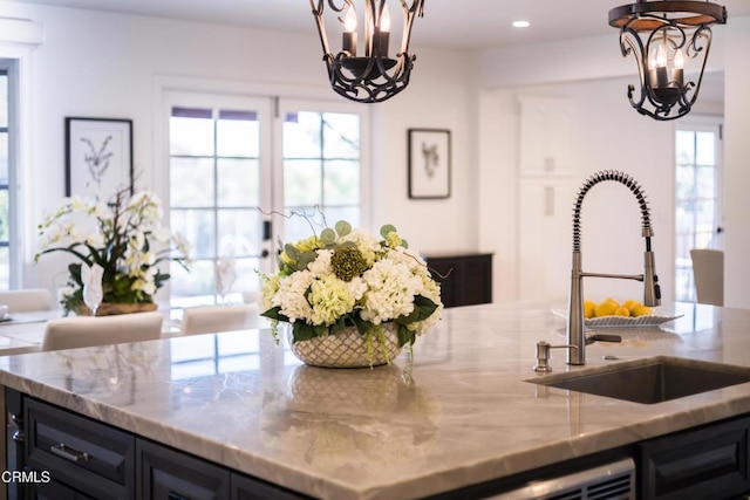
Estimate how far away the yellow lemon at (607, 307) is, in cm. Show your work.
Opposite edges: (595, 309), (620, 306)
True size ≈ 8.5 cm
Size in the image = √((620 − 595)² + (309 − 306)²) = 25 px
Focal length ≈ 1000 px
Depth = focal length × true size ÷ size in the image = 1000 × 8.5 ÷ 25 = 340.0 cm
